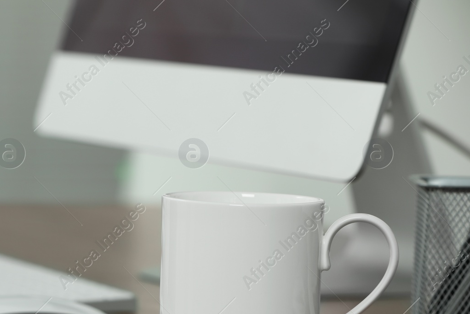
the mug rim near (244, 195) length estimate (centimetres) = 8
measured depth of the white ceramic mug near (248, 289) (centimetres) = 56
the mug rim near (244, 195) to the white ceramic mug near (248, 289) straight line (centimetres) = 7
